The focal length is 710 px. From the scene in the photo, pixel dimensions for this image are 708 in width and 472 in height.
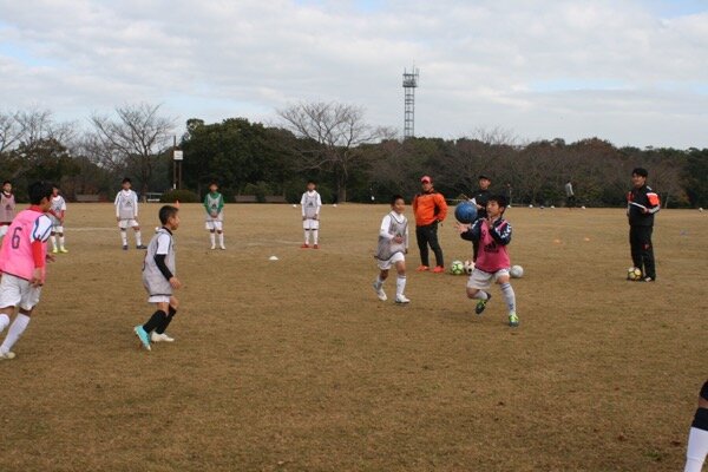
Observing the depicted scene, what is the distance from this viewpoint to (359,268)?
51.3 ft

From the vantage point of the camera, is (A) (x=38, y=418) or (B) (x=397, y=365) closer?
(A) (x=38, y=418)

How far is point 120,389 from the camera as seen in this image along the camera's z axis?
20.7 ft

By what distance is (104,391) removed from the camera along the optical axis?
6.25 metres

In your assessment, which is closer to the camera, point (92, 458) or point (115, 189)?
point (92, 458)

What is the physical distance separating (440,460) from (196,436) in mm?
1777

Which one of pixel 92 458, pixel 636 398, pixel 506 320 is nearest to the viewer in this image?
pixel 92 458

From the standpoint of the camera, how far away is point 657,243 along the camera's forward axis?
23000 mm

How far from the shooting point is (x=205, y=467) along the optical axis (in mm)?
4598

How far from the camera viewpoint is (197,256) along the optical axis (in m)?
17.8

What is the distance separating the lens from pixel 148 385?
21.2ft

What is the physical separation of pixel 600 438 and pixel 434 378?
1862mm

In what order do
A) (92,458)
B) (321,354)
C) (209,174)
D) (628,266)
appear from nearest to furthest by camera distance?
(92,458) → (321,354) → (628,266) → (209,174)

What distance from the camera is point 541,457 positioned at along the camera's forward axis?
15.9ft

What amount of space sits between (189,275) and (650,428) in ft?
34.2

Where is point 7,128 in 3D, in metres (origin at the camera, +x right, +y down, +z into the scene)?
(-27.13, -8.46, 55.53)

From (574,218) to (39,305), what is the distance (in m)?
32.9

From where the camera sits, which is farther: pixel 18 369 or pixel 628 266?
pixel 628 266

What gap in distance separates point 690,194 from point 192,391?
66.3 metres

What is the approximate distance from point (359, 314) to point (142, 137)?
60668 mm

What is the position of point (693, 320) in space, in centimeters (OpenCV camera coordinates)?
(466, 116, 974)

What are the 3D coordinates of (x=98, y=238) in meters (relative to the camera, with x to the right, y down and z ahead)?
(-8.22, 0.09, 22.80)

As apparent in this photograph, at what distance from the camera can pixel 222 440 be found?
507 centimetres
